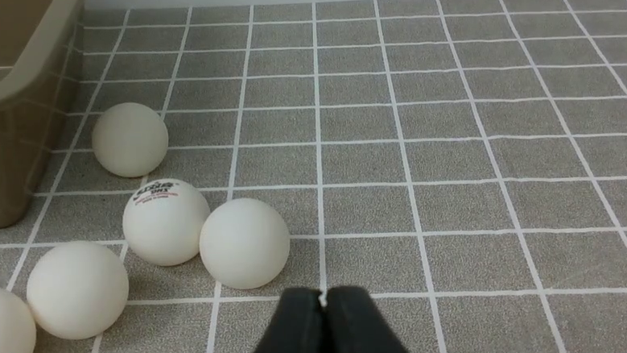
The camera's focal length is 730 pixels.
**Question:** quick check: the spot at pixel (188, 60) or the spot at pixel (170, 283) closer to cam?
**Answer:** Closer: the spot at pixel (170, 283)

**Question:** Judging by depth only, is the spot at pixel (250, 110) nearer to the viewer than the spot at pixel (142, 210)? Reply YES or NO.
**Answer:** NO

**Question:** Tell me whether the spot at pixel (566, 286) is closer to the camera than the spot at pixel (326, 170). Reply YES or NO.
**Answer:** YES

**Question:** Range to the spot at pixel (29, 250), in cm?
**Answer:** 35.6 centimetres from the camera.

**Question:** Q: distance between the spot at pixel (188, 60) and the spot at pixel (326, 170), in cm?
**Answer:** About 15.9 centimetres, straight-line.

